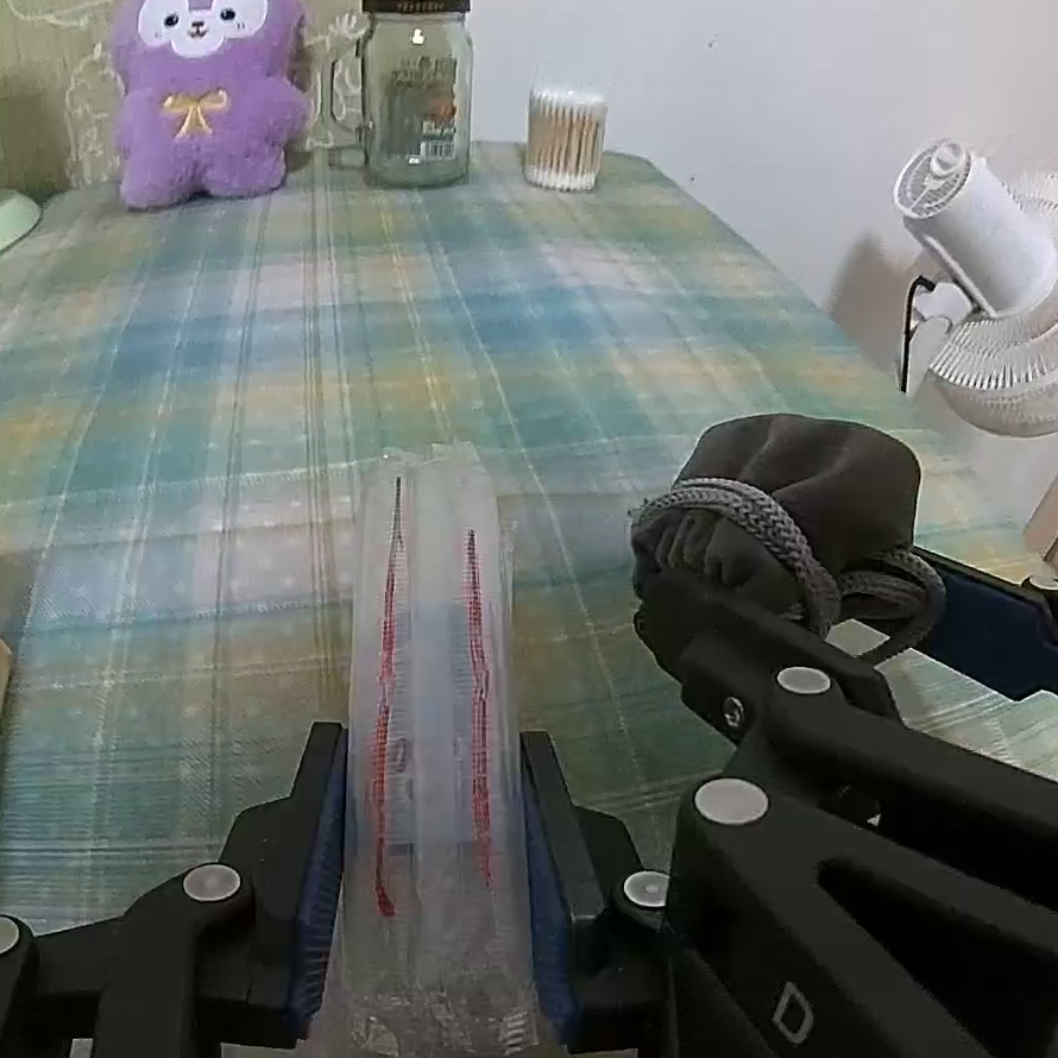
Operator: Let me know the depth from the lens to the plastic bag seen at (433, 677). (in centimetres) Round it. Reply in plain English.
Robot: That's 11 centimeters.
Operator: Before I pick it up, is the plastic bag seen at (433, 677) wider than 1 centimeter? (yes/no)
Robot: yes
